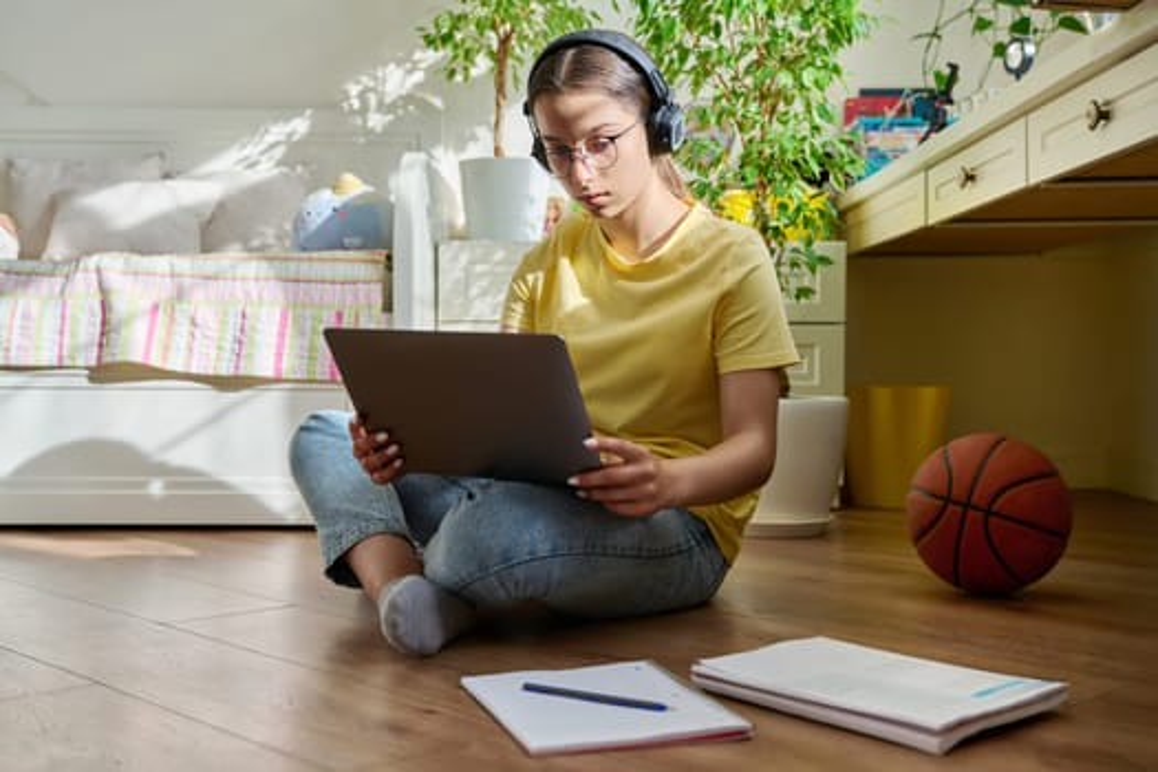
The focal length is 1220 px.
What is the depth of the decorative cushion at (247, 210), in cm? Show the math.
Edges: (201, 251), (305, 179)
Actual span across the line of sight: about 32.6 cm
Span in pixels = sqrt((305 - 201)^2 + (251 - 179)^2) = 126 px
Distance = focal length * actual span / span in pixels = 1220 * 32.6 / 126 = 315.7 cm
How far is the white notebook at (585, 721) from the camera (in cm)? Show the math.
Edges: (461, 680), (750, 730)
Actual span across the line of sight: about 26.1 cm
Span in pixels = sqrt((750 - 461)^2 + (730 - 680)^2) = 293 px
Distance = focal length * actual span / span in pixels = 1220 * 26.1 / 293 = 108.7 cm
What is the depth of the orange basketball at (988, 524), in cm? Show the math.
Edges: (906, 514), (1072, 514)
Actual span across the line of sight: about 23.2 cm
Span in pixels = 1072 - 906 = 166 px
Distance = focal length * actual span / span in pixels = 1220 * 23.2 / 166 = 170.5 cm
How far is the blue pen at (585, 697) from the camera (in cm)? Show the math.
Edges: (521, 686), (667, 709)
Actual span across the line of sight: about 13.4 cm
Span in pixels = sqrt((667 - 521)^2 + (709 - 686)^2) = 148 px
Distance = focal length * actual span / span in pixels = 1220 * 13.4 / 148 = 110.5 cm
